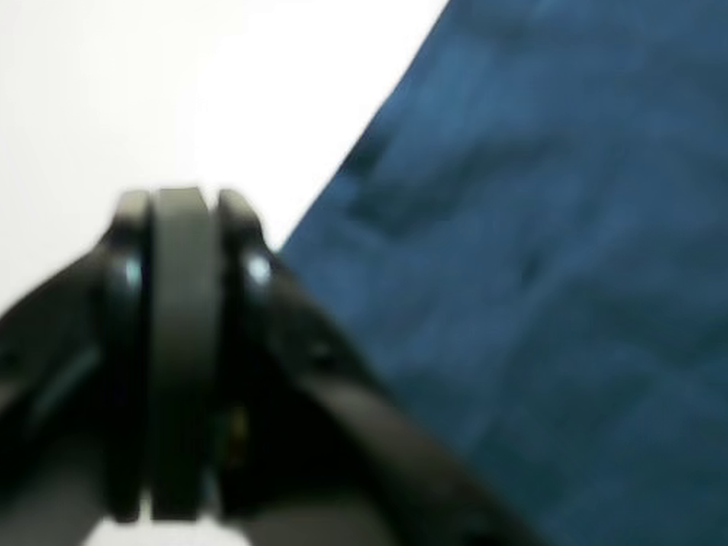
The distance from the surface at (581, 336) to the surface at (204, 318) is 13.3 centimetres.
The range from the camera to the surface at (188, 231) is 10.1 centimetres.
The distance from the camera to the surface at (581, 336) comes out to 20.8 centimetres.
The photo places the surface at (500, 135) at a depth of 22.9 centimetres.
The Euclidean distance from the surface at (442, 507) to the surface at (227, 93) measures 17.6 centimetres.
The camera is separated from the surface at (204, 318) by 9.6 centimetres.
